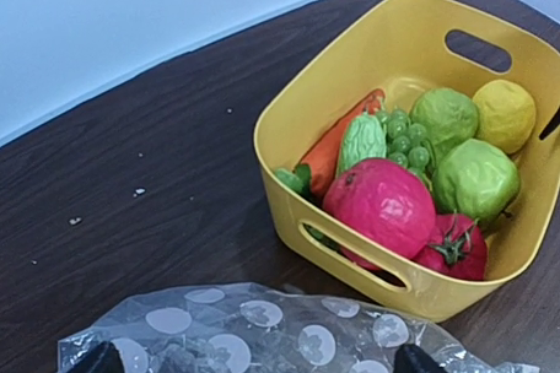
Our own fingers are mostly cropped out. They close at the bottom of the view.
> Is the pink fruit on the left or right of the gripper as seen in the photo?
Right
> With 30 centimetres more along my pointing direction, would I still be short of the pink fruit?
No
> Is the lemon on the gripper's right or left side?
Right
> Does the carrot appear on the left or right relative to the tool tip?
Right
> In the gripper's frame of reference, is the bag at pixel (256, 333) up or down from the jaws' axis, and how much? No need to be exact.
10 centimetres down
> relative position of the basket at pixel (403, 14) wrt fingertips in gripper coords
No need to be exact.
16 centimetres right, 6 centimetres up, 37 centimetres forward
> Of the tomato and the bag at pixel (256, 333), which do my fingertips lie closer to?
The bag
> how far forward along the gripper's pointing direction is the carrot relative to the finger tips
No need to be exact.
28 centimetres
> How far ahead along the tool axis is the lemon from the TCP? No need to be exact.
28 centimetres
